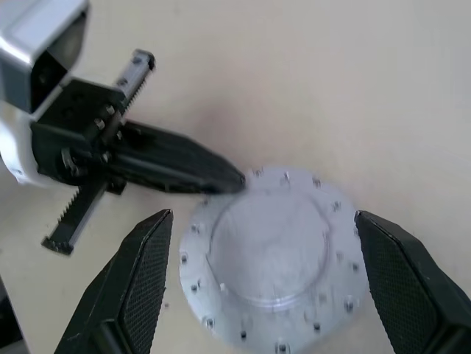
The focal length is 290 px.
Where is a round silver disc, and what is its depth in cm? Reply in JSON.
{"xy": [274, 274], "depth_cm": 13.2}
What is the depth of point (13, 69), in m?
0.099
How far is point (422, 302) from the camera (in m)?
0.065
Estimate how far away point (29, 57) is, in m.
0.097
